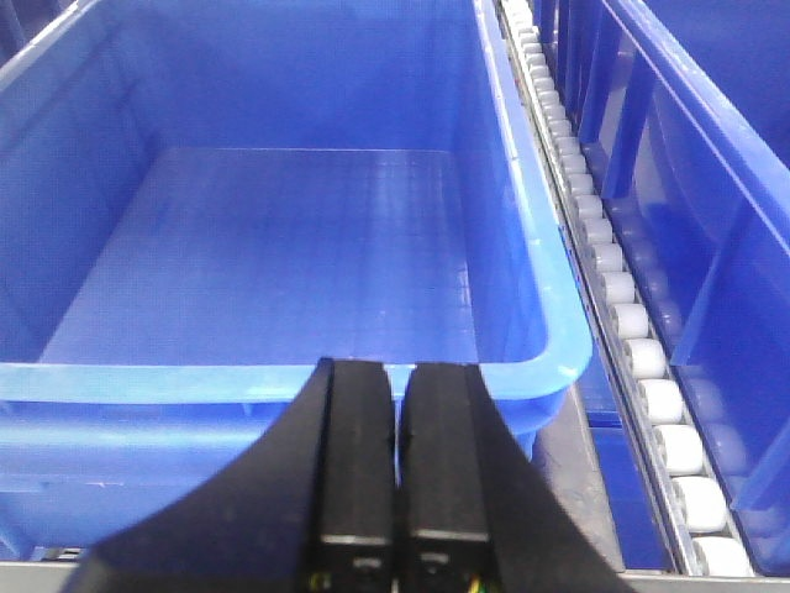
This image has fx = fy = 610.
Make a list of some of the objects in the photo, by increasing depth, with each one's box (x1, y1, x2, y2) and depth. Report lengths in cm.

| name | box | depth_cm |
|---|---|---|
| roller track | [501, 0, 754, 577] | 33.8 |
| blue plastic bin | [536, 0, 790, 574] | 37.9 |
| blue plastic bin | [0, 0, 591, 558] | 55.1 |

